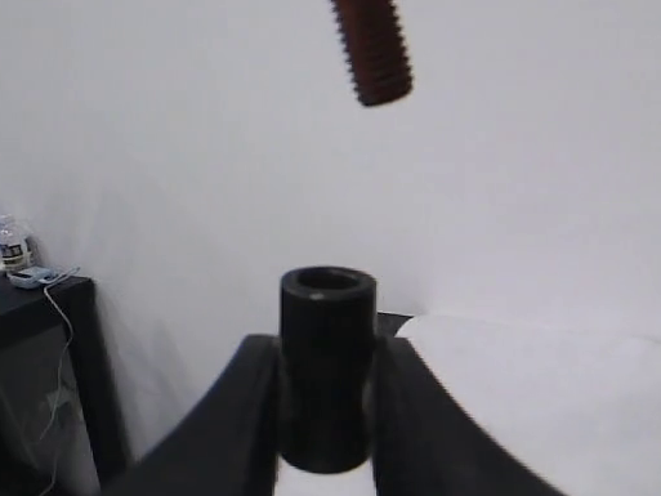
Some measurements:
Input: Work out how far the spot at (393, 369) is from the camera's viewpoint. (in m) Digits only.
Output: 0.103
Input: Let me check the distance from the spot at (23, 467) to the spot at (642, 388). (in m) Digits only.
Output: 1.869
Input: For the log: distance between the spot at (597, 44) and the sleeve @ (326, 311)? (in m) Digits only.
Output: 0.620
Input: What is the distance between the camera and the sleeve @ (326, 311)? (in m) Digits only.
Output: 0.106
